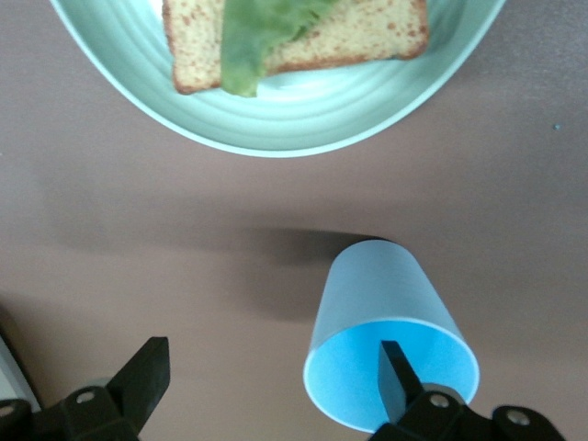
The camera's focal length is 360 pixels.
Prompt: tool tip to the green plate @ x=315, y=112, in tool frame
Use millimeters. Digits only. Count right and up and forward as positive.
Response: [+20, +117, +26]

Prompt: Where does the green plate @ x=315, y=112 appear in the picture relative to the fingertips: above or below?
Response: above

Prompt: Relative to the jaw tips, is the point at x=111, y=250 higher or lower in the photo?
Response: higher

